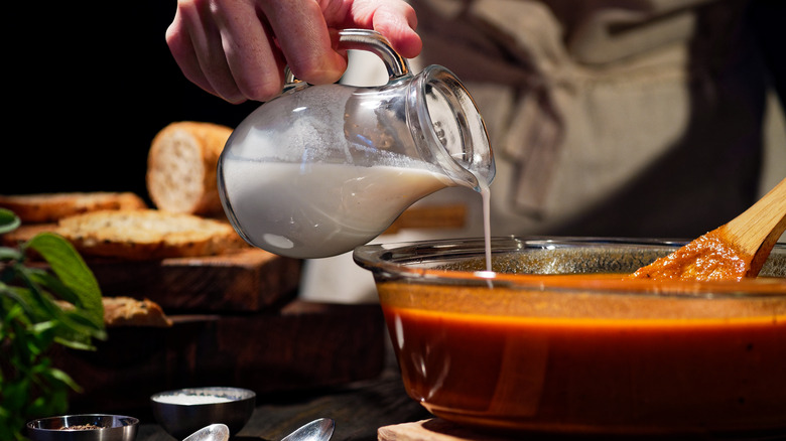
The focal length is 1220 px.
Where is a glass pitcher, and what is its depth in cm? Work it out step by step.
Location: (349, 156)
Edges: (224, 204), (476, 108)
Apparent size = sqrt((476 - 224)^2 + (204 - 108)^2) = 270 px
Physical size: about 12.0 cm
Distance from the camera = focal length * physical size / apparent size = 1220 * 12.0 / 270 = 54.2 cm
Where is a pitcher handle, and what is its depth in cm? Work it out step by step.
Location: (363, 44)
Edges: (284, 68), (393, 49)
Apparent size = sqrt((393 - 284)^2 + (68 - 49)^2) = 111 px
Physical size: about 5.1 cm
Distance from the camera = focal length * physical size / apparent size = 1220 * 5.1 / 111 = 56.1 cm
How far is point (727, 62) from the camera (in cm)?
100.3
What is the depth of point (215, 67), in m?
0.59
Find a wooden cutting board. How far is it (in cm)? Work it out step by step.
Location: (231, 354)
Edges: (58, 366), (385, 336)
Apparent size = sqrt((385 - 58)^2 + (366 - 336)^2) = 328 px
Physical size: about 19.3 cm
Distance from the camera = focal length * physical size / apparent size = 1220 * 19.3 / 328 = 71.8 cm
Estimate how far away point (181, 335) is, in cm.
70.0
